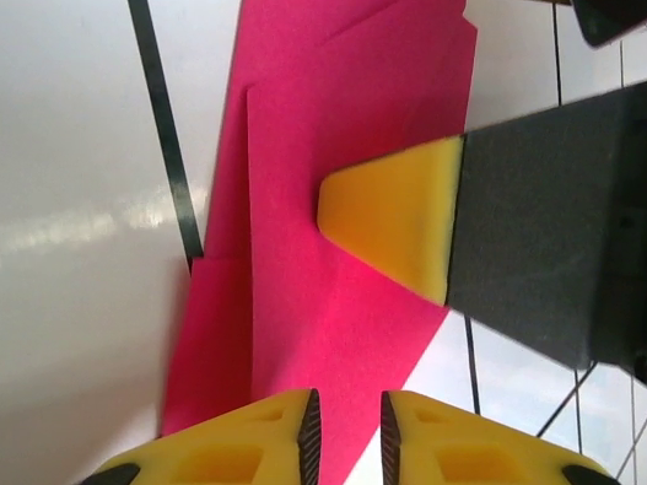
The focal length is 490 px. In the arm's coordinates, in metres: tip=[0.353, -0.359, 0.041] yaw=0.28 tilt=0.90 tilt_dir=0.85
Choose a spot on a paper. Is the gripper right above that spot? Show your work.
Paper: at (355, 53)
Going straight down, the gripper lands at: (261, 378)
Offset right in the image: about 0.031 m
Offset up in the image: about 0.084 m
Image right, in the arm's axes = (cos(yaw), sin(yaw)) = (cos(0.28), sin(0.28)) = (0.961, 0.276)
Image up, in the arm's axes = (-sin(yaw), cos(yaw)) = (-0.276, 0.961)
Move = offset right * image right + offset up * image up = 0.031 * (0.961, 0.276) + 0.084 * (-0.276, 0.961) = (0.007, 0.089) m
Target = tip + move = (0.353, -0.359) + (0.007, 0.089) = (0.360, -0.270) m
Distance to move = sqrt(0.007^2 + 0.089^2) = 0.089 m
Lined up (within 0.02 m)? 0.089 >= 0.02, so no
